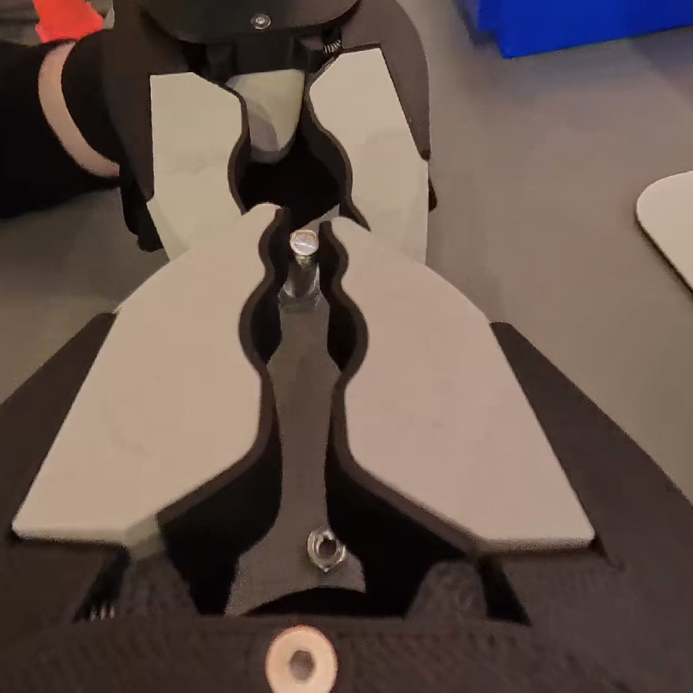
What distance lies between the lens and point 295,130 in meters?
0.191

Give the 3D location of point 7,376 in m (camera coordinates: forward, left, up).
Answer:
(0.291, 0.173, -0.013)

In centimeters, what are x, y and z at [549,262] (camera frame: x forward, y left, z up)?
(28.3, -9.4, 4.3)

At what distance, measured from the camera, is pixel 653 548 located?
0.232 ft

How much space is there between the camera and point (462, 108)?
0.366m

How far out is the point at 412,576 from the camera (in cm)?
7.7

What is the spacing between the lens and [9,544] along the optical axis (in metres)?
0.065

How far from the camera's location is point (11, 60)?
293 millimetres

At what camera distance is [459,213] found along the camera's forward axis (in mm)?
312

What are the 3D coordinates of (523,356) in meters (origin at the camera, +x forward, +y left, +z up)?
(0.092, -0.026, 0.000)

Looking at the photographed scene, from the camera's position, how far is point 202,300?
97mm

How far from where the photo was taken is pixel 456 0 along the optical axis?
0.459 metres
